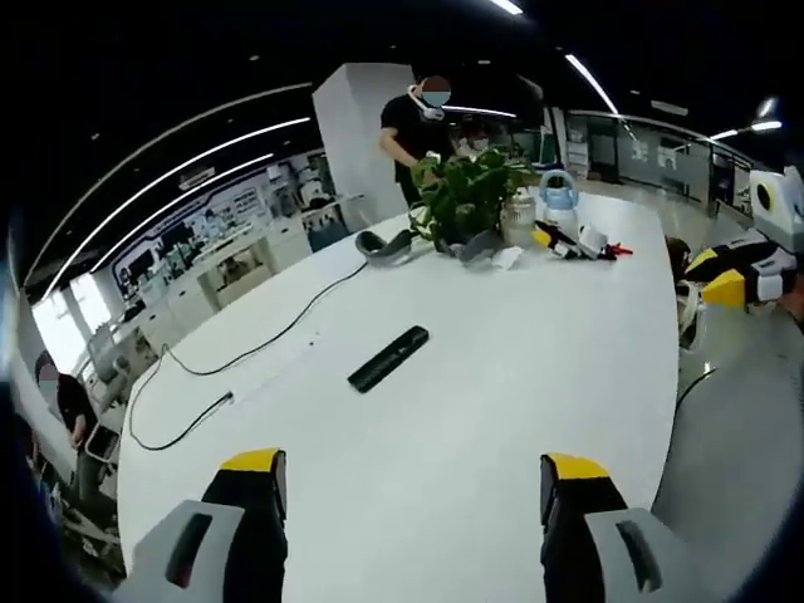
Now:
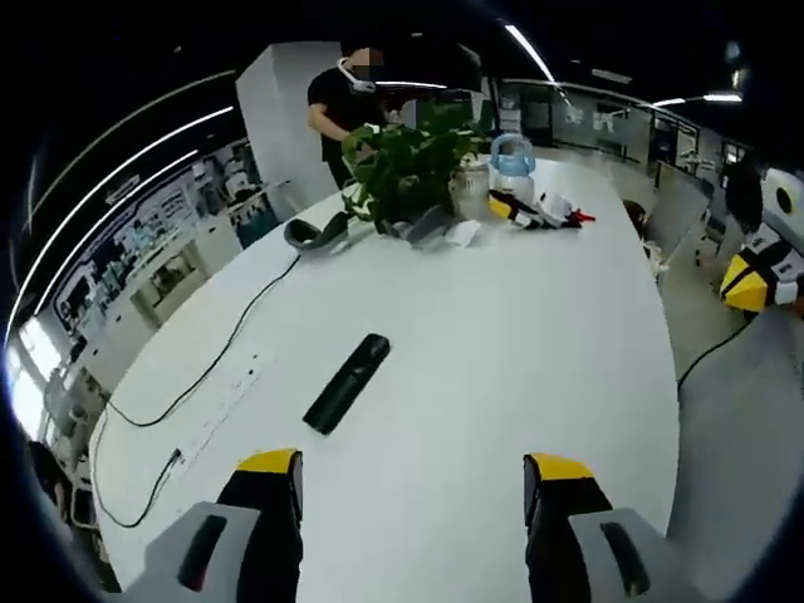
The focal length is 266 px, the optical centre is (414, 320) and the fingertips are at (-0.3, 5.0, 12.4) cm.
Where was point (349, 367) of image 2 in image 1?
[394, 347]
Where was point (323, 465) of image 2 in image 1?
[354, 415]
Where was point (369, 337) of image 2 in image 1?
[414, 328]
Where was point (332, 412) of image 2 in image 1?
[371, 377]
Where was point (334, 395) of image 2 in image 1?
[376, 366]
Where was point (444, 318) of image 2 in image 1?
[477, 322]
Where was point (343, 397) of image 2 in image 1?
[383, 368]
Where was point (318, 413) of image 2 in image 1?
[359, 377]
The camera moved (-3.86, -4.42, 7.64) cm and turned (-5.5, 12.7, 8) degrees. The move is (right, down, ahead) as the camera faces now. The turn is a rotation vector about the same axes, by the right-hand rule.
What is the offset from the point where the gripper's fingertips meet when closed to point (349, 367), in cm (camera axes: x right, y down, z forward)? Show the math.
Same point in image 1: (394, 347)
Lens distortion: small
Without the rotation = (394, 347) rotated by (5.5, -12.7, -8) degrees = (335, 329)
Disparity in y = 329 − 367 = -38 px
Pixels from centre = 329 − 320 = 9 px
Depth = (focal length × move down − pixels from centre × move ahead) / disparity = (266 × (-4.42) − 9 × 7.64) / (-38) = (-1175.72 − 68.76) / (-38) = -1244.48 / (-38) = 32.7 cm
Right of the camera ≈ -8.2 cm
Down from the camera ≈ 6.0 cm
From the fingertips = (right, down, depth) − fingertips = (-8.2, 6.0, 32.7) − (-0.3, 5.0, 12.4) = (-7.9, 1.0, 20.3) cm
Would closing now pinch that exact spot? no
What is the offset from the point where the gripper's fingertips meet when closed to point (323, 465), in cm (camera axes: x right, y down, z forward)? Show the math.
Same point in image 1: (354, 415)
Lens distortion: too large to triangulate
Estimated depth ≈ 24.6 cm
Right of the camera ≈ -9.9 cm
Down from the camera ≈ 15.8 cm
From the fingertips = (right, down, depth) − fingertips = (-9.9, 15.8, 24.6) − (-0.3, 5.0, 12.4) = (-9.6, 10.8, 12.2) cm
Would closing now pinch that exact spot? no
